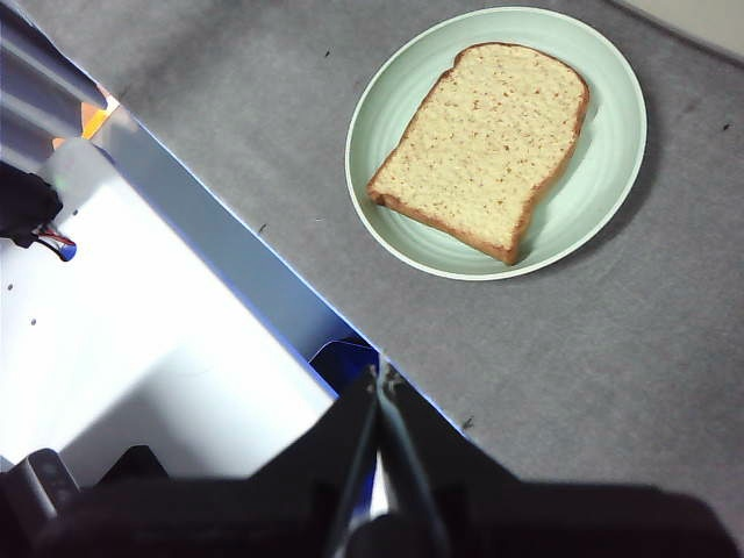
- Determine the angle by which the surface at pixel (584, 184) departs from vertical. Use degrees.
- around 83 deg
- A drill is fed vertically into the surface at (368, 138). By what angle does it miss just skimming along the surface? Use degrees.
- around 51 deg
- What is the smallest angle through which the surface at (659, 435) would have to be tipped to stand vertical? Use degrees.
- around 90 deg
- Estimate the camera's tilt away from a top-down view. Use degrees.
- around 23 deg
